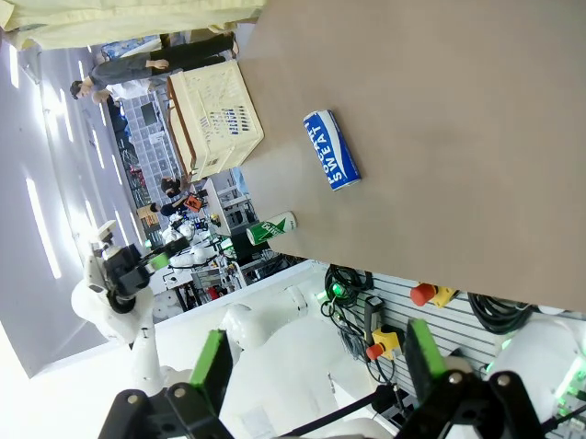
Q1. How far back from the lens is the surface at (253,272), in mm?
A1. approximately 3290 millimetres

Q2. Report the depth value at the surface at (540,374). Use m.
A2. approximately 0.324 metres

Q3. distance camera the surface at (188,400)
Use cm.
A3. approximately 9.9 centimetres

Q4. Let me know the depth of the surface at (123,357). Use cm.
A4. approximately 151.9 centimetres

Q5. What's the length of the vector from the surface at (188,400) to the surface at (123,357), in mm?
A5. approximately 1795 millimetres

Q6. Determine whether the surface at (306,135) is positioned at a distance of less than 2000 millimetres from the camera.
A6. yep

